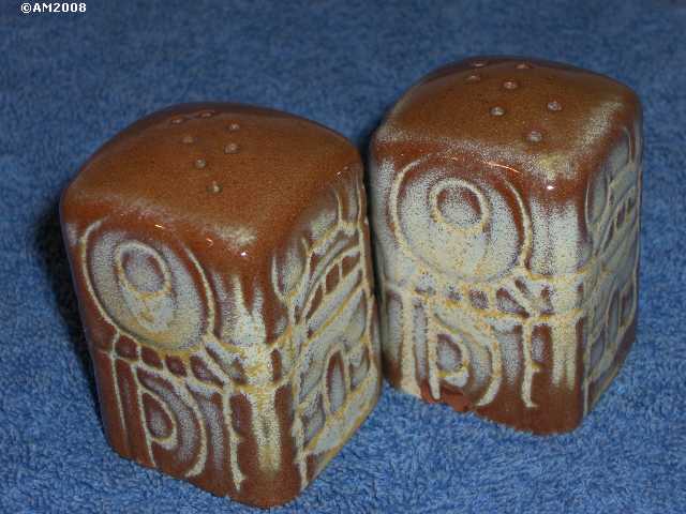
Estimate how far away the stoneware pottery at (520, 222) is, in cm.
43.3
